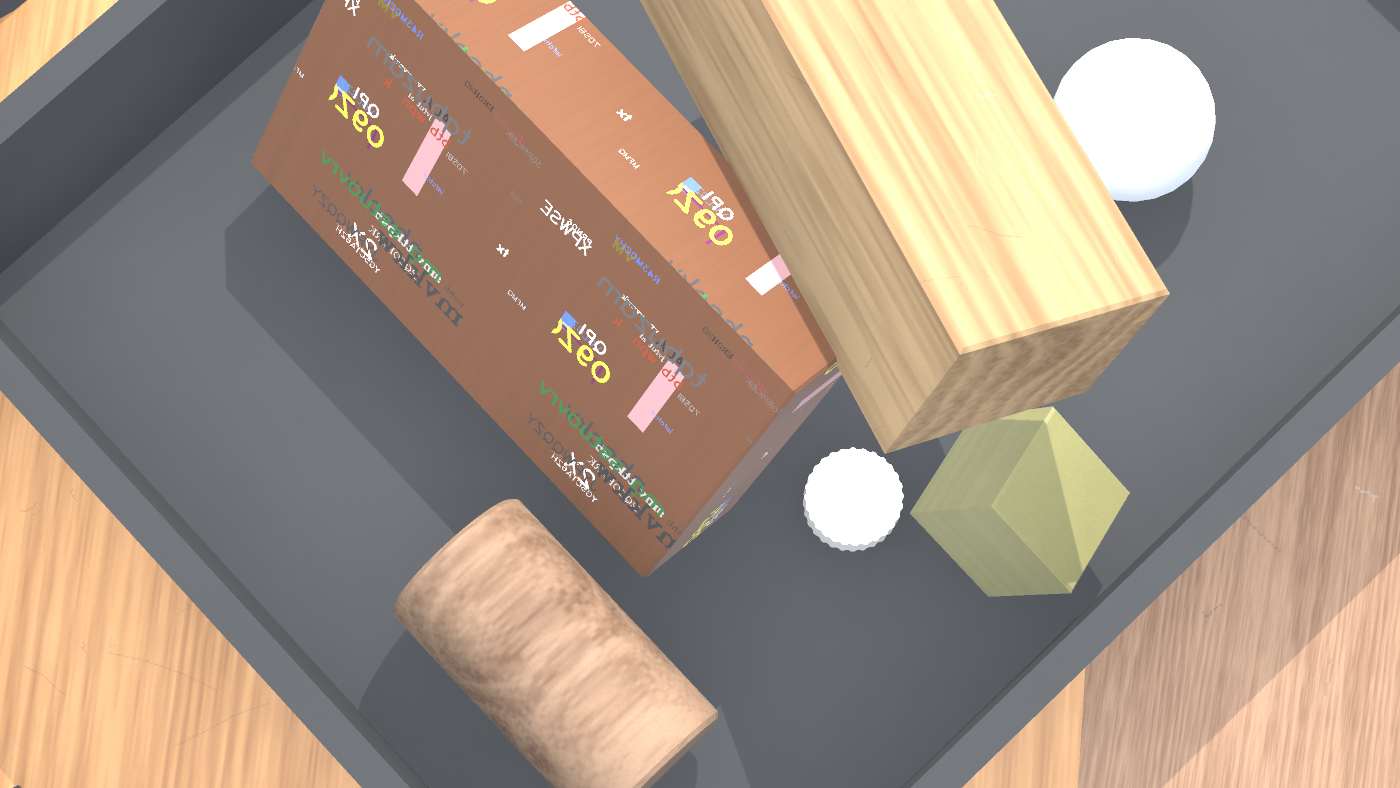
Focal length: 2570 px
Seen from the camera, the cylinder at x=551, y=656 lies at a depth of 67.3 centimeters.
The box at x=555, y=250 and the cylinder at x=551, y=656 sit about 10.6 centimeters from each other.
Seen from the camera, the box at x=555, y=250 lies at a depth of 66.1 centimeters.
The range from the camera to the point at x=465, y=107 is 65.7 centimeters.
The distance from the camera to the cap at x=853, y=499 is 71.5 centimeters.
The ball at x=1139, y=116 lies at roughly 70.3 centimeters from the camera.
